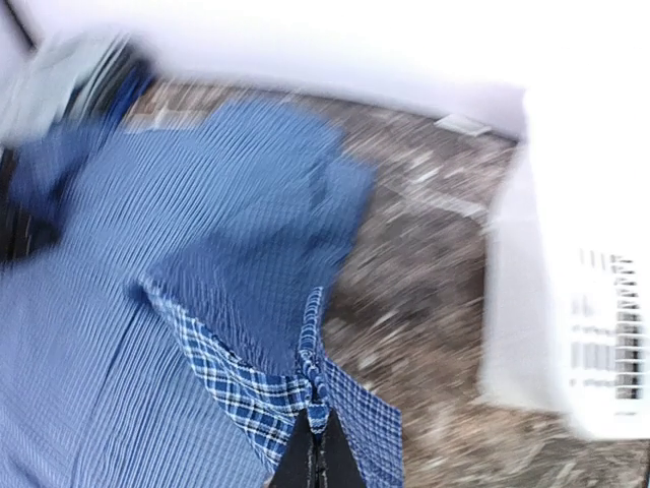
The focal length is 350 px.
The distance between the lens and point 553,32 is 28.8 cm.
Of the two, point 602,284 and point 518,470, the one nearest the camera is point 518,470.
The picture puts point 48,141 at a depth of 35.0 cm.
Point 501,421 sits 27.7 cm from the camera.
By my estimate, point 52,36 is 45.6 cm from the camera.
